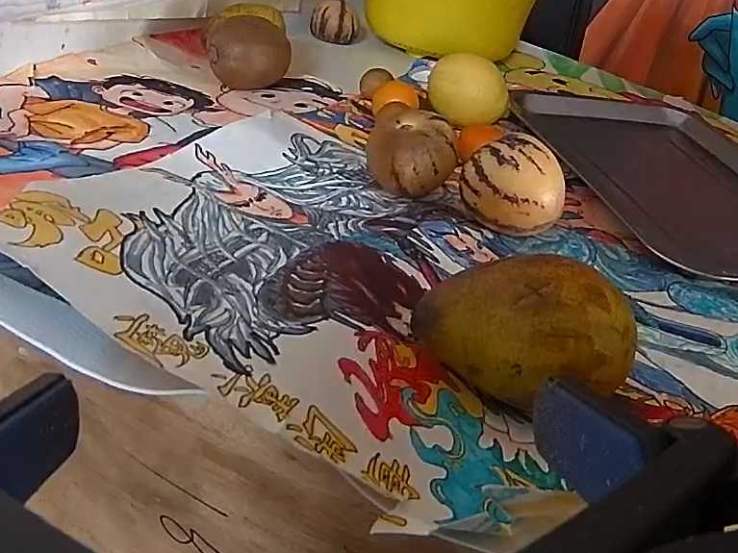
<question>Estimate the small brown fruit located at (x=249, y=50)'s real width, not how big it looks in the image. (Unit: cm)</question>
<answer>6.2</answer>
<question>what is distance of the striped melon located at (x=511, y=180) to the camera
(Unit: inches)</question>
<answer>13.3</answer>
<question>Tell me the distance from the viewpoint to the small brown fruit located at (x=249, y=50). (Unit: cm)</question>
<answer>50.3</answer>
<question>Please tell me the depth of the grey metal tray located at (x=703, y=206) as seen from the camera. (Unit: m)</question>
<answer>0.443</answer>
